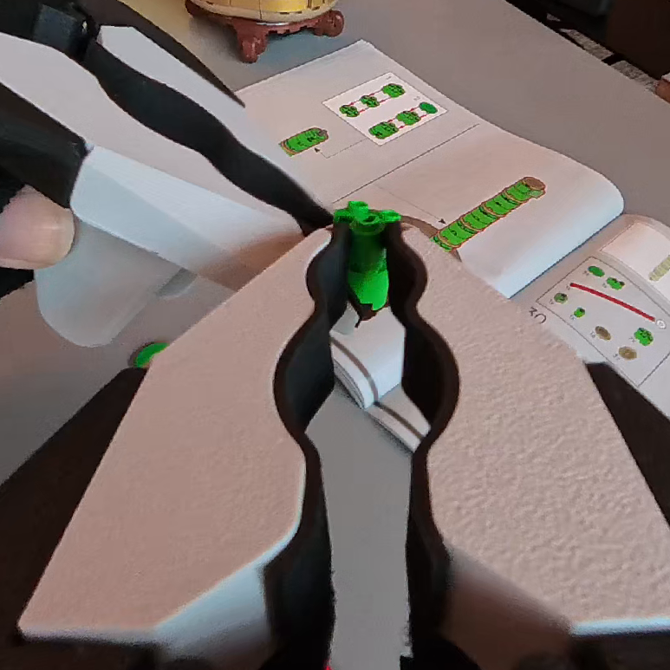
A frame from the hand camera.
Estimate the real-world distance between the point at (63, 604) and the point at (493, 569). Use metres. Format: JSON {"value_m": 0.041}
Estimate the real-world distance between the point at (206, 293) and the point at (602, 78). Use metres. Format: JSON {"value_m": 0.286}
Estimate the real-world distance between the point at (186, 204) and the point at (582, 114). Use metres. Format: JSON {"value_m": 0.316}
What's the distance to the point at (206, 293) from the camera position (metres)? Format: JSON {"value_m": 0.297}
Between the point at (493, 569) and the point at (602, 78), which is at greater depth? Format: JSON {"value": "point at (602, 78)"}
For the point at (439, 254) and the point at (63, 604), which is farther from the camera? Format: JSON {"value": "point at (439, 254)"}
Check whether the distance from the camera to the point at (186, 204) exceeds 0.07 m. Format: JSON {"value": true}
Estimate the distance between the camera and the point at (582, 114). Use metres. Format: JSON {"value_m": 0.386}
